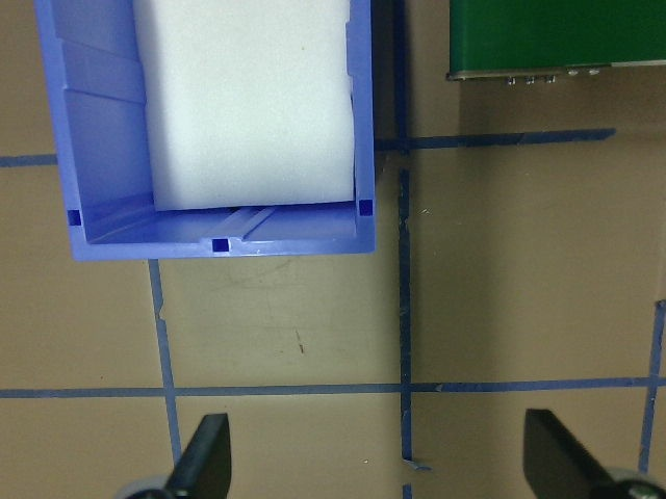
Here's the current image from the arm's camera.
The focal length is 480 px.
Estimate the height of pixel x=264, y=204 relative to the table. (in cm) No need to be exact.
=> 4 cm
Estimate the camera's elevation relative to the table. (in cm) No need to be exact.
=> 44 cm
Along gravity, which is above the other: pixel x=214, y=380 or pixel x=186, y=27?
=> Pixel x=186, y=27
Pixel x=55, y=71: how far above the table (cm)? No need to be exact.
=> 14 cm
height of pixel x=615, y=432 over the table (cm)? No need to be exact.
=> 0 cm
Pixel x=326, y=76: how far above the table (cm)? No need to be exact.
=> 3 cm
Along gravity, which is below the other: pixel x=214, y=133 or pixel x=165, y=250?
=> Pixel x=214, y=133
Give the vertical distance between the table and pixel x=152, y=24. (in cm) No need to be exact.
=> 3 cm
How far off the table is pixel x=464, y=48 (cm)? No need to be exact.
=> 7 cm
